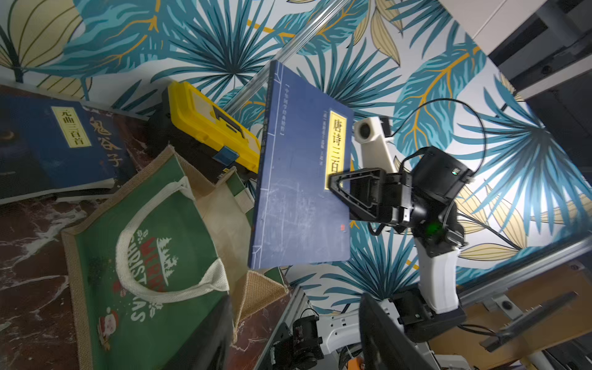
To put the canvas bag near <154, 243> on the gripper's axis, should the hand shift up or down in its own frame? down
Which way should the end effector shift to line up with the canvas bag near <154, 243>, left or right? left
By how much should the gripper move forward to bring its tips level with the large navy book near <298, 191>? approx. 13.0 centimetres
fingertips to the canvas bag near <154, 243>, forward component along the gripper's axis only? approx. 15.9 centimetres
